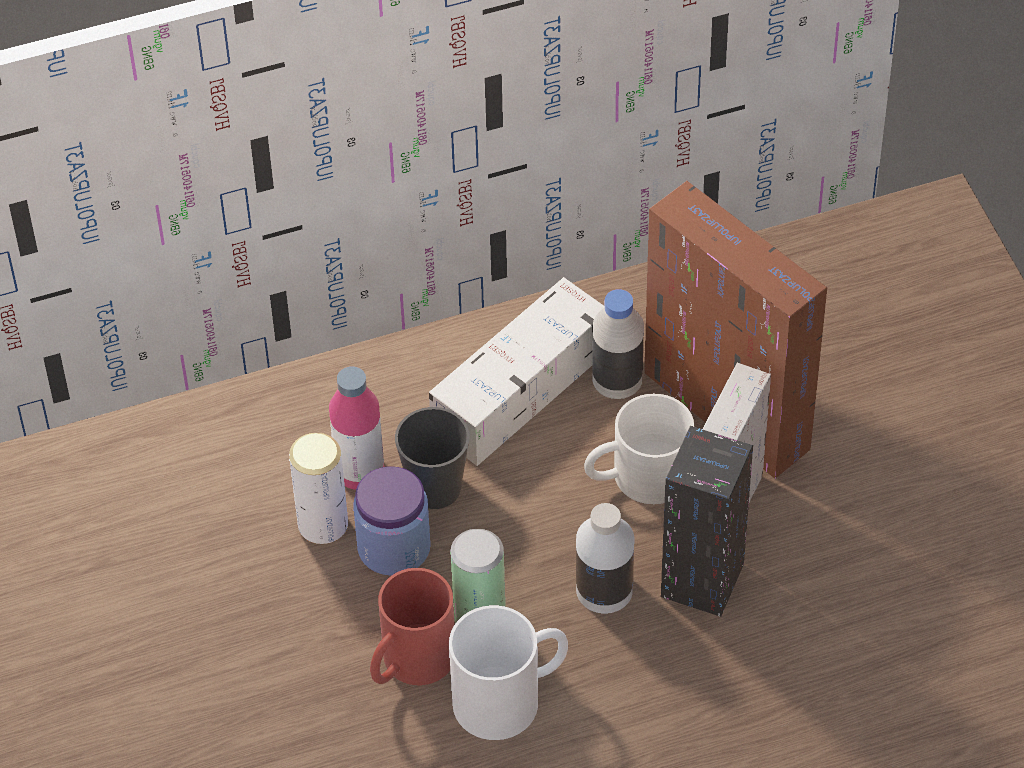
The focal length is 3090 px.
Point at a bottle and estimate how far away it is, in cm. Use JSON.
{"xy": [618, 347], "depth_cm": 328.6}
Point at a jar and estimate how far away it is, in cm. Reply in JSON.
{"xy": [391, 520], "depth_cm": 314.5}
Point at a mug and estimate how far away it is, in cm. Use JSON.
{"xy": [644, 446], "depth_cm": 331.5}
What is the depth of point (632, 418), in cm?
327.4
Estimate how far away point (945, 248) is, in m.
3.478
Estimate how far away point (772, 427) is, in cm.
322.8
